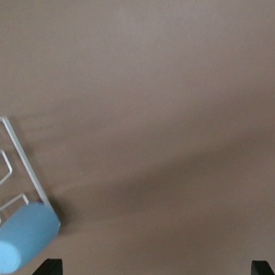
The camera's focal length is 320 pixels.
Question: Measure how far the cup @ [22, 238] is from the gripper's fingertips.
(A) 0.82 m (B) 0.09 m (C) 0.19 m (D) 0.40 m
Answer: (D)

